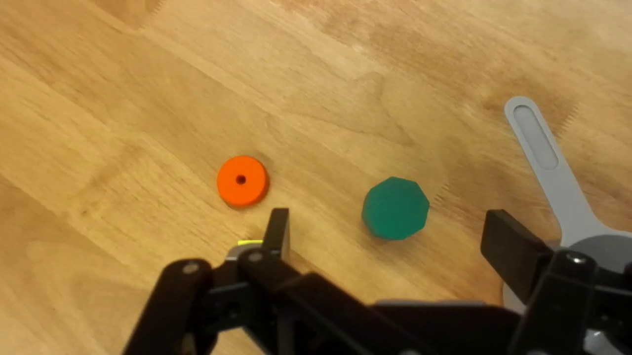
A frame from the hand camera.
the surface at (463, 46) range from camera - 27.7 cm
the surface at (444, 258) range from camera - 25.3 cm
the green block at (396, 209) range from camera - 22.1 cm
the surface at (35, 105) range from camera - 29.0 cm
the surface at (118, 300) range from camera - 26.2 cm
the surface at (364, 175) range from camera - 26.6 cm
